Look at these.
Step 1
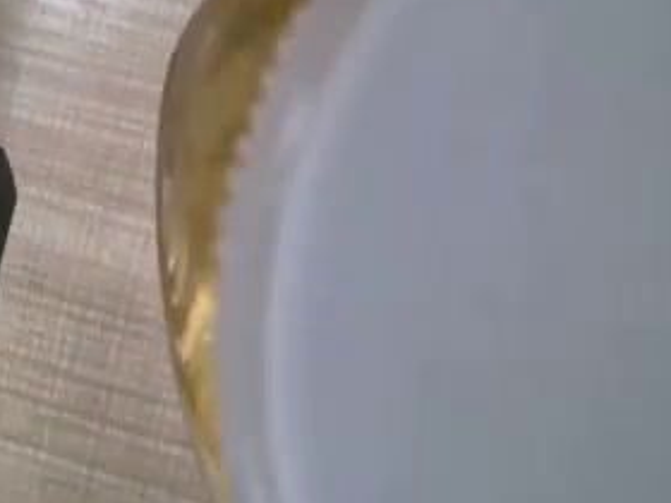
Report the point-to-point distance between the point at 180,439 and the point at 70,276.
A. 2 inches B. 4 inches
A.
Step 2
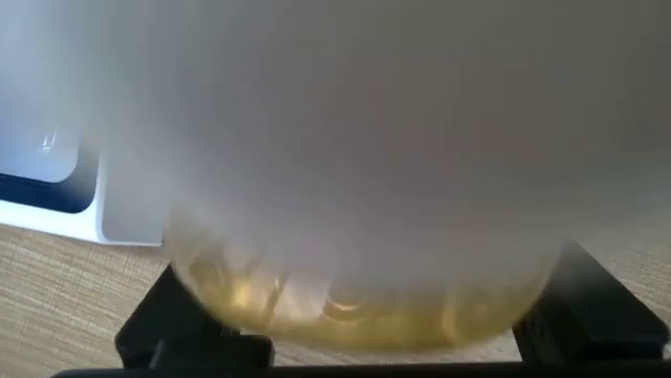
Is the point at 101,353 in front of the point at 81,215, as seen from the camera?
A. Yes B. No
B.
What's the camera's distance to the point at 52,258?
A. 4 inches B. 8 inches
B.
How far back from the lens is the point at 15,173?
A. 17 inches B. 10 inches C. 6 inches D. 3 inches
C.
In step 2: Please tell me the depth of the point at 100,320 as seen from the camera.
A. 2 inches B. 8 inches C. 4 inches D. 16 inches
B.
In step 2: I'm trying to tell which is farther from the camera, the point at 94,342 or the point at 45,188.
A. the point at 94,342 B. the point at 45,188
A.
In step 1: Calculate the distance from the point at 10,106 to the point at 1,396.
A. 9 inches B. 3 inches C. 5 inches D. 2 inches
B.
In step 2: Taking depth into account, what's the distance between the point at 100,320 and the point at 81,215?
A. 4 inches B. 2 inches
A.
